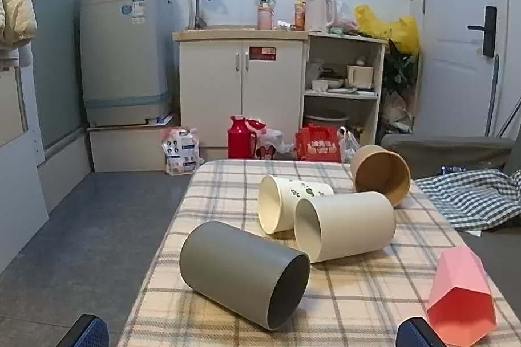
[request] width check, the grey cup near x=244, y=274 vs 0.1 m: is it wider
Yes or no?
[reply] No
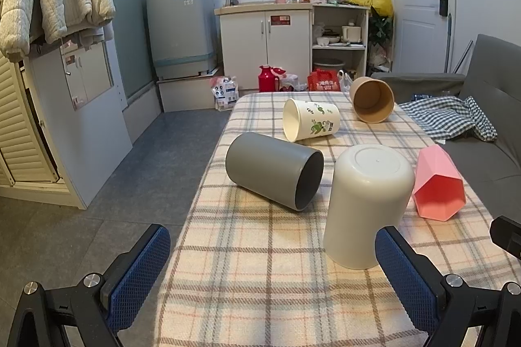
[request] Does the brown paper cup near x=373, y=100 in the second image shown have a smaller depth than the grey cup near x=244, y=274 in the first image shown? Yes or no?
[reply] No
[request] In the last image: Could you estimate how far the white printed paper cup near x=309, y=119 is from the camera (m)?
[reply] Around 0.388 m
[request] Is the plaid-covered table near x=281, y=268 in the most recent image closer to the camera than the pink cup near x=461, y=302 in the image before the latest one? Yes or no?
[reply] Yes
